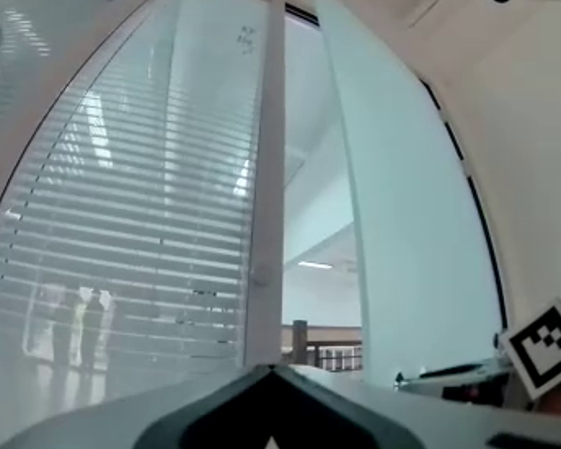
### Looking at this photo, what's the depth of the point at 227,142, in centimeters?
Roughly 45.4 centimeters from the viewpoint.

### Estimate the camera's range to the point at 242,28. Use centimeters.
Approximately 65.1 centimeters.

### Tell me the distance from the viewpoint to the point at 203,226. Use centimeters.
I'd say 37.2 centimeters.

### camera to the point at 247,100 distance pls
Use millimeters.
It's 521 millimeters away.

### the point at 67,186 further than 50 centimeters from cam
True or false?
false

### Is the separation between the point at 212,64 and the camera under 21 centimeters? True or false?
false

